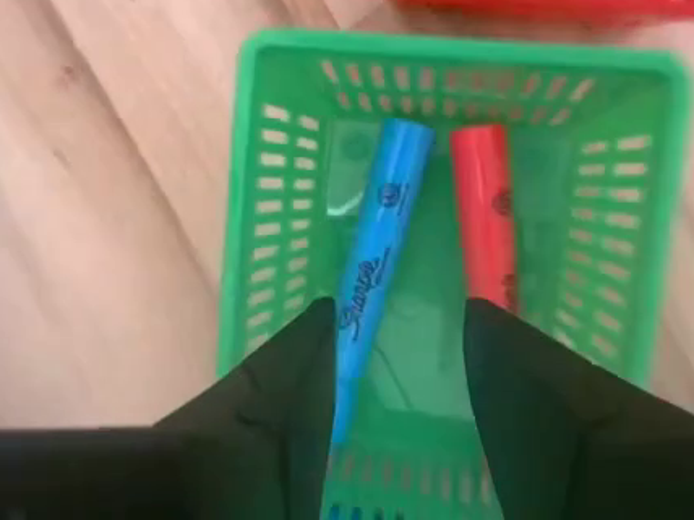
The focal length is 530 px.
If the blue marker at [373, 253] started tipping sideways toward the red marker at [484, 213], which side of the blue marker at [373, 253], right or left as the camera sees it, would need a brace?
right
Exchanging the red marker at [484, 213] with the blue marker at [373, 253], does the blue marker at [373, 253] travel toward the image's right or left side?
right
